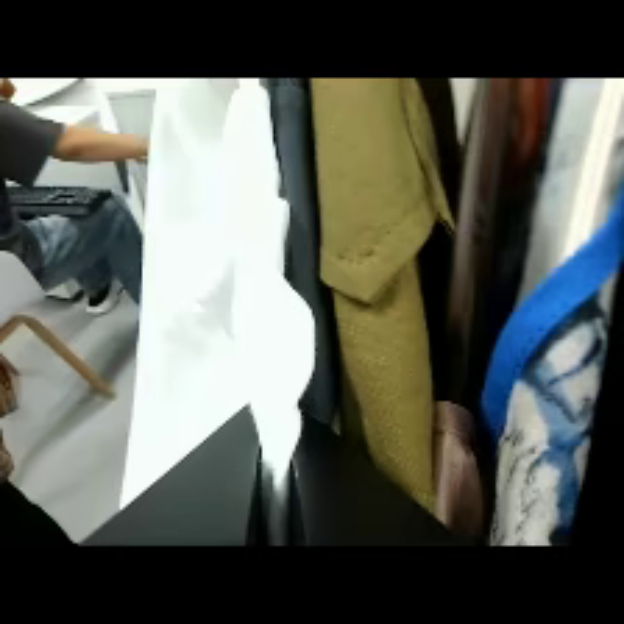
The depth of the spot at (48, 240) is 2.03 m.
The distance from the camera to the spot at (45, 229) is 2.02 m.
Straight-line distance, the spot at (45, 229) to the spot at (48, 240): 0.04 m.
